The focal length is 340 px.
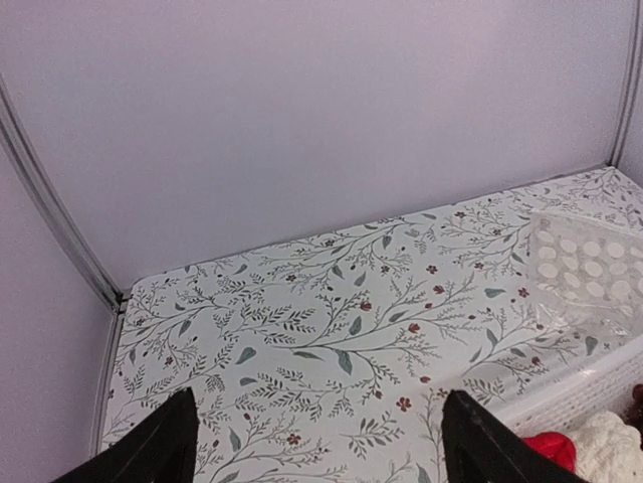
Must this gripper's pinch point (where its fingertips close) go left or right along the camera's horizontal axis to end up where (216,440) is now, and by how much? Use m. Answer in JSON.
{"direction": "left", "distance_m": 0.119}

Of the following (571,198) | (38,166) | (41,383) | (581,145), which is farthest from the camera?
(581,145)

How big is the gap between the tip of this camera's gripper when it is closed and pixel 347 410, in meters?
0.295

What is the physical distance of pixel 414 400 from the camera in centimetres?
34.5

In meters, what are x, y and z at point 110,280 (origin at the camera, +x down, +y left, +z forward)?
(0.081, 0.392, 0.559)

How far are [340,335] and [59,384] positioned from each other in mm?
409

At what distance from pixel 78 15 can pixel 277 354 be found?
0.520 m

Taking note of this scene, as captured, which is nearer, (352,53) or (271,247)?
(352,53)

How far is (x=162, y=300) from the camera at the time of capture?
1.724 ft

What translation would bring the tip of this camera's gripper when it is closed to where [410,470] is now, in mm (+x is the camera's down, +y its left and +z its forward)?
(184, -93, 191)

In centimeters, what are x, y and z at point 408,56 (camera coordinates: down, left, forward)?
(-26.1, -13.0, 43.9)

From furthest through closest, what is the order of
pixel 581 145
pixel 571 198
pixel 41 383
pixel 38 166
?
pixel 581 145 > pixel 571 198 > pixel 38 166 > pixel 41 383

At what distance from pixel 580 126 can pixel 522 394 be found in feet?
1.957

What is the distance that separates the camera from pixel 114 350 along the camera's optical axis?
464mm

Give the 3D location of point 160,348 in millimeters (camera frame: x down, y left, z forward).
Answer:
(164, 233, 450)

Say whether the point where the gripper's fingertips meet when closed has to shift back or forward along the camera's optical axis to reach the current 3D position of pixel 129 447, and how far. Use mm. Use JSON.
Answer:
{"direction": "back", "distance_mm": 34}

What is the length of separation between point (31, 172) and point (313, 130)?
44.3 cm

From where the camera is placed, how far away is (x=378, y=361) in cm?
39.1

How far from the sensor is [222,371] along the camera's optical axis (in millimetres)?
412

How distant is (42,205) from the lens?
41.7 centimetres

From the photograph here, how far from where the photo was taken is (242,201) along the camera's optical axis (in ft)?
1.742

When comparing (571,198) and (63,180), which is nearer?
(63,180)

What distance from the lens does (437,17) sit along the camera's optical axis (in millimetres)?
407

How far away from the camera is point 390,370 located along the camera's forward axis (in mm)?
380

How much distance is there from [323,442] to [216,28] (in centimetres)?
50.5

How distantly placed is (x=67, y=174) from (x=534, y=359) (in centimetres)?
70.3

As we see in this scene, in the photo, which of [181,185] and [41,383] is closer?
[41,383]
